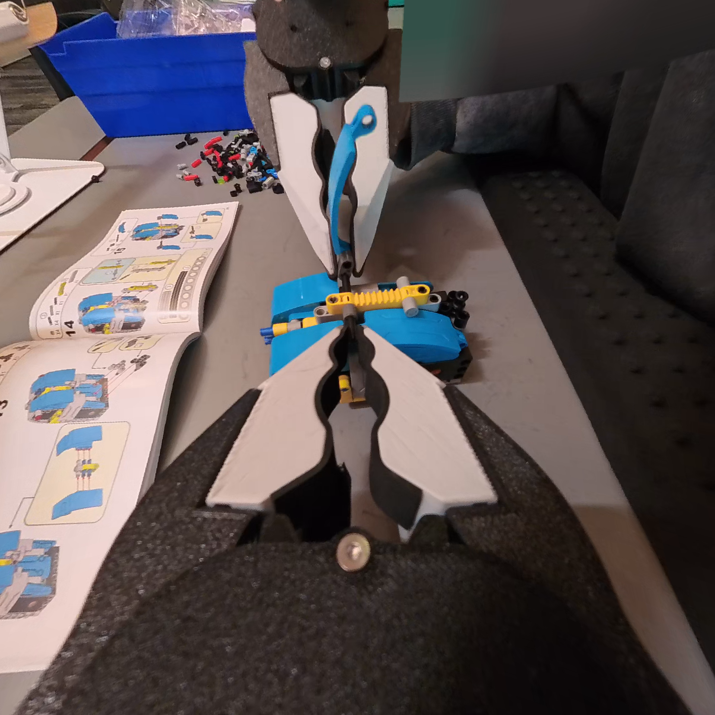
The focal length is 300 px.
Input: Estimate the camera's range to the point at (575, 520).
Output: Around 6.0 cm.
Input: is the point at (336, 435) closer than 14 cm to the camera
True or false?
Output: False.
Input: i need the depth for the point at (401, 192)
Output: Around 34.1 cm.
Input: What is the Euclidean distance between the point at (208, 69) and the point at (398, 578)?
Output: Around 57.0 cm.
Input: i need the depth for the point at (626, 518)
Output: Around 15.4 cm.
